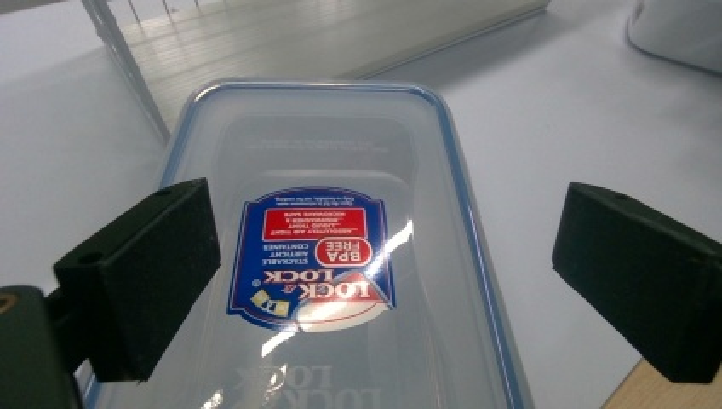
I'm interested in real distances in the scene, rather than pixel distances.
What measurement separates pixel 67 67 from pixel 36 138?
7.9cm

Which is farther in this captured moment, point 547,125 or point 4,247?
point 547,125

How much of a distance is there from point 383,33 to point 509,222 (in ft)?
0.640

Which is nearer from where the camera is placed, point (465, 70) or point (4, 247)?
point (4, 247)

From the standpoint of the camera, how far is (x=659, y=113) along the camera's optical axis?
0.299m

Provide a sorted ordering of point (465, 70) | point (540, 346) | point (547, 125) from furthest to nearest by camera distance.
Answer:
point (465, 70)
point (547, 125)
point (540, 346)

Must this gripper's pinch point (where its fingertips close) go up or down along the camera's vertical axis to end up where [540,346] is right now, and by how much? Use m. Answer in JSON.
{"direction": "down", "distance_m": 0.067}

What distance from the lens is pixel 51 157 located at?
0.760 feet

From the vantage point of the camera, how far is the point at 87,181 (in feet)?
0.731

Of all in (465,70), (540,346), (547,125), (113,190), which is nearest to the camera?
(540,346)

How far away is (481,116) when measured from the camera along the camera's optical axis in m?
0.281

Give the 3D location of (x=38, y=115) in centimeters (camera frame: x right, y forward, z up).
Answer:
(-22.2, 25.2, 6.2)

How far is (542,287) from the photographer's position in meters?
0.199

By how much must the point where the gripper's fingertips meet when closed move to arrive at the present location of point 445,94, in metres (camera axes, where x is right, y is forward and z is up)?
(0.057, 0.183, 0.090)

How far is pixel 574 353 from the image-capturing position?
0.584ft

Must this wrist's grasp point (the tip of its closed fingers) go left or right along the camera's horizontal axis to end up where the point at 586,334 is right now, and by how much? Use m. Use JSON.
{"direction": "right", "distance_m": 0.103}

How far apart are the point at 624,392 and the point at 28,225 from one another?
1.039 feet

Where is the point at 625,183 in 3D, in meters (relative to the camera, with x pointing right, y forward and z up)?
(0.180, 0.249, 0.015)

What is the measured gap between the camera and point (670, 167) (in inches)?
10.27

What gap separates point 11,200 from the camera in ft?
0.693

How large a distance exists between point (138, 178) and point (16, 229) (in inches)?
2.56

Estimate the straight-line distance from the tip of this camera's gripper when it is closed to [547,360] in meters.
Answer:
0.125

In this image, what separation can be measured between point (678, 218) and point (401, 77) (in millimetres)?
215

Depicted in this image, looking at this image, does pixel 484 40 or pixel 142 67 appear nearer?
pixel 142 67

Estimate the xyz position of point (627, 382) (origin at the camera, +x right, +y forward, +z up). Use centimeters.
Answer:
(12.6, 17.3, -8.4)

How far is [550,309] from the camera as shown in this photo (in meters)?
0.191

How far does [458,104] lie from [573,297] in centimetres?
16.1
